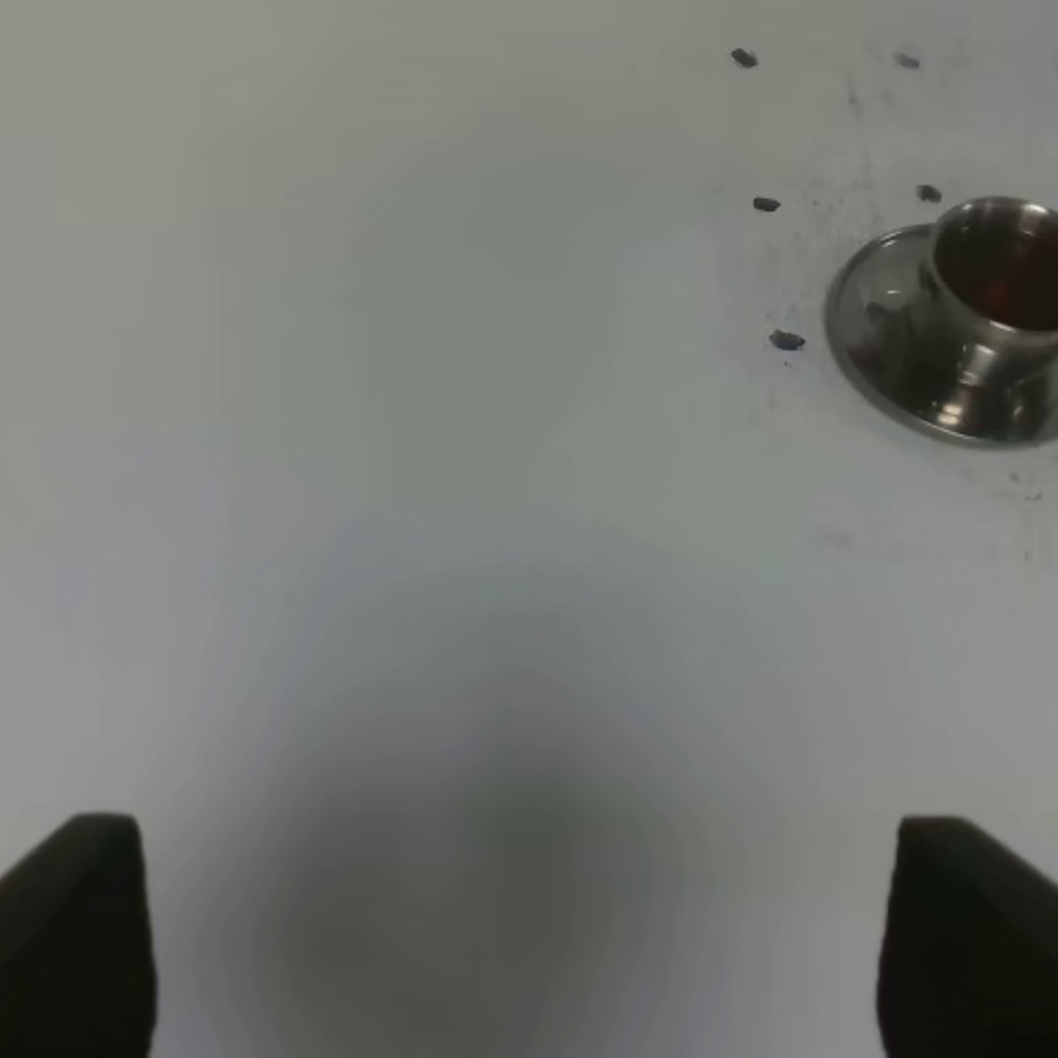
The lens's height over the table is 32.9 centimetres.
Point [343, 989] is 0.0 centimetres above the table.
